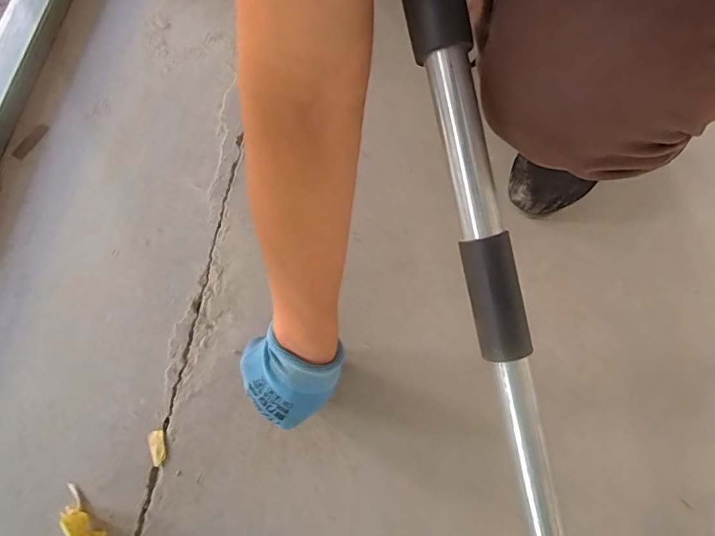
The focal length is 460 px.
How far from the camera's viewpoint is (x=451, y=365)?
1.669 ft

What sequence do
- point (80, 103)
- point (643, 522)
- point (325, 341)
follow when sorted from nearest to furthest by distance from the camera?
point (325, 341)
point (643, 522)
point (80, 103)

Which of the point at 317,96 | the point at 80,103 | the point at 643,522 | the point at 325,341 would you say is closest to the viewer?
the point at 317,96

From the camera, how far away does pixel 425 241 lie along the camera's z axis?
0.56 m

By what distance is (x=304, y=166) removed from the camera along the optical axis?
300 millimetres

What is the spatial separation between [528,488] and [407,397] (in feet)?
0.78

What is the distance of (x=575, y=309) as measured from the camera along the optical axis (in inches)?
21.68

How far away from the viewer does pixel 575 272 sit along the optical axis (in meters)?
0.56

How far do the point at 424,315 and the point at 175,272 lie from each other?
0.30 meters

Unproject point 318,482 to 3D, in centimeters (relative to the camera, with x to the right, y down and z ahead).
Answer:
(-4.2, 23.2, 49.2)

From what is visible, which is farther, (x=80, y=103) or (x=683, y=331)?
(x=80, y=103)

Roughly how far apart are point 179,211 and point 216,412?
0.25 metres

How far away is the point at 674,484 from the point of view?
479 millimetres

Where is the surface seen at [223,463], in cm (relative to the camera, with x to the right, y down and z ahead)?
(-14.5, 21.2, 49.5)

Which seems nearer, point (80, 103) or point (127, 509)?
point (127, 509)

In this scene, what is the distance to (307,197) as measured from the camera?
31.2 centimetres

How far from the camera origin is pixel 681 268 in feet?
1.81

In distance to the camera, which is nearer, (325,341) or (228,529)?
(325,341)

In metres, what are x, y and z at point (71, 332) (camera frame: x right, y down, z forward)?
(-0.337, 0.076, 0.537)

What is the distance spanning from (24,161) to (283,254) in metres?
0.50

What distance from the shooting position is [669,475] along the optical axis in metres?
0.48

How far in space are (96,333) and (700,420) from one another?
2.232ft

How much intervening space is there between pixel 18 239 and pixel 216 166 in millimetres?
265
